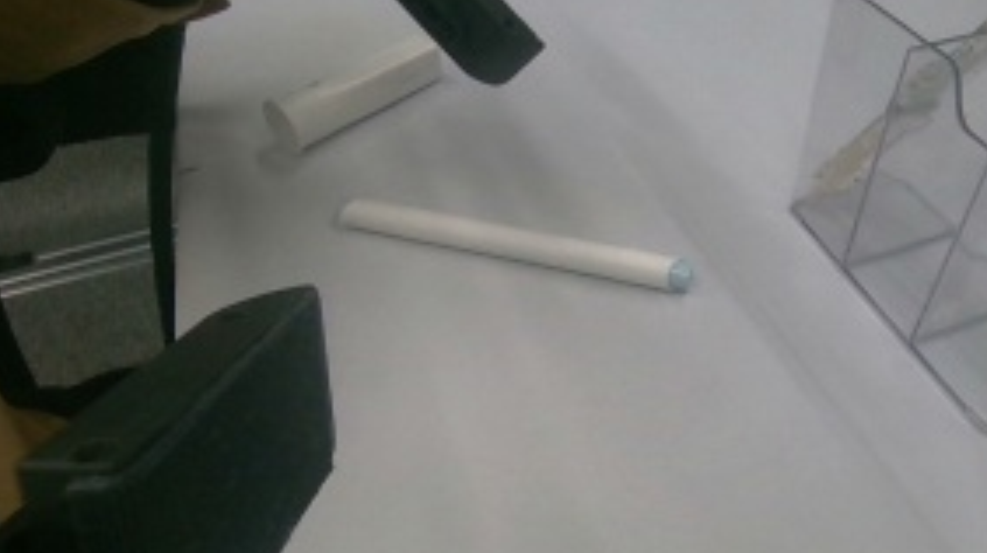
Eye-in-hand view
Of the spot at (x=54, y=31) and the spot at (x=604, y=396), the spot at (x=54, y=31) is higher.
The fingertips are 0.127 m off the table.
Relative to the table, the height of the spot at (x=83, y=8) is 0.084 m.
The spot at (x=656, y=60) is 0.000 m above the table.
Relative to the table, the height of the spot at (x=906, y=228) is 0.042 m.
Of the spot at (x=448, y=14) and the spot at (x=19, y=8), the spot at (x=19, y=8) is lower.
